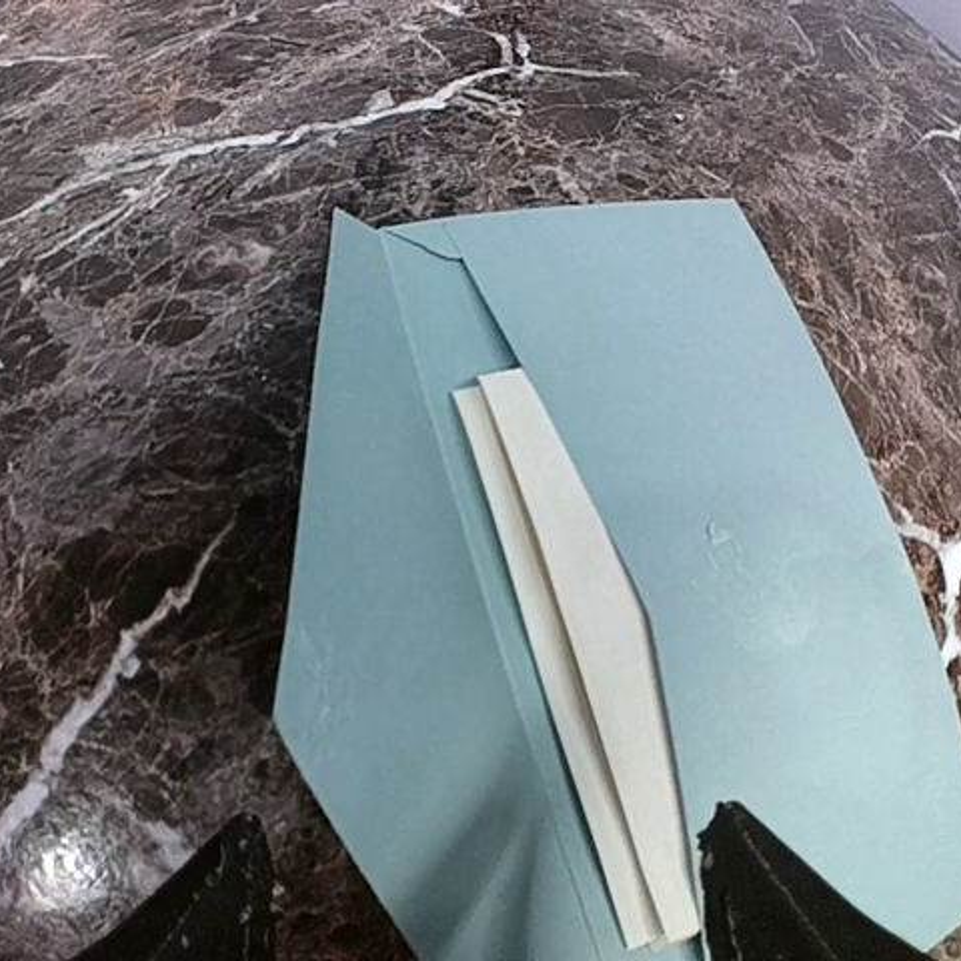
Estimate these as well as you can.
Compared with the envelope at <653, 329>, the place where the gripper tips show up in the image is lower.
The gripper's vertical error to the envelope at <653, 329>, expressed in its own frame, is 5 centimeters up.
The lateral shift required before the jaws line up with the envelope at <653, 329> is 4 centimeters right.
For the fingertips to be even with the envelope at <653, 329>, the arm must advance 11 centimeters.
